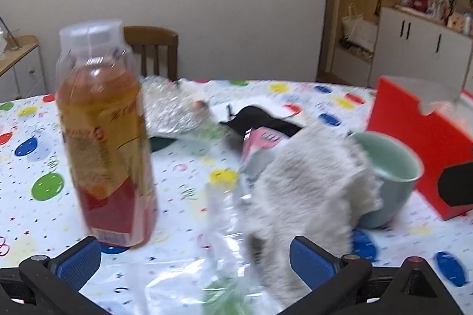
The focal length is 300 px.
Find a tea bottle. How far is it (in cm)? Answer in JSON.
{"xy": [109, 143], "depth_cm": 19.6}
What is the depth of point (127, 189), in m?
0.222
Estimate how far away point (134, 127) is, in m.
0.206
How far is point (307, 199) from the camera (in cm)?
22.5
